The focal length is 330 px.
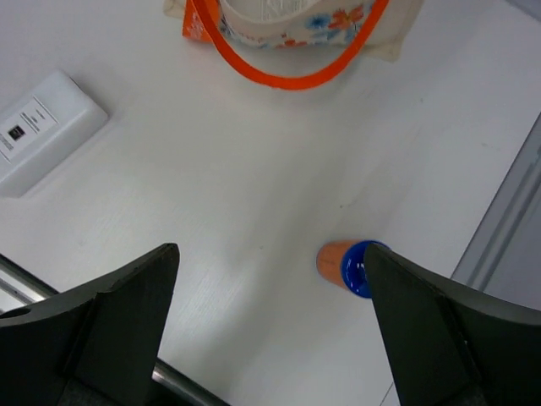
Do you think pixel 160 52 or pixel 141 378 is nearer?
pixel 141 378

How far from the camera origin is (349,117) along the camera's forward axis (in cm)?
46.5

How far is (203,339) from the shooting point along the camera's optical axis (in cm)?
42.4

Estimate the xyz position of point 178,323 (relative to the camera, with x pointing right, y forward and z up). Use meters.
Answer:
(-0.122, 0.424, -0.150)

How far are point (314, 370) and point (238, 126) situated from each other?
33.9 centimetres

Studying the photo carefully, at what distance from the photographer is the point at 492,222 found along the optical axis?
0.47 metres

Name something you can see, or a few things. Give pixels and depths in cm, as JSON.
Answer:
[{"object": "bottle", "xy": [344, 266], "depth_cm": 30.8}, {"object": "metal frame post", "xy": [508, 219], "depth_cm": 48.1}]

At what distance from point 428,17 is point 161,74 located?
1.312ft

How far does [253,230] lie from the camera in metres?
0.44

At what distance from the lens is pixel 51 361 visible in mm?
66

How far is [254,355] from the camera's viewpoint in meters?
0.43

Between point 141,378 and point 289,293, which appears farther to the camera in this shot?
point 289,293

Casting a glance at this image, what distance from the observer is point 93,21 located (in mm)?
457

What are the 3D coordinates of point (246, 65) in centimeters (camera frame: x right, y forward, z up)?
(-2.9, 34.2, 14.6)

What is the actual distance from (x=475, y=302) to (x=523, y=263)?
49.6 cm

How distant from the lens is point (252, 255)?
1.439ft

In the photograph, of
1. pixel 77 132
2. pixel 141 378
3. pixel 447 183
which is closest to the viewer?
pixel 141 378
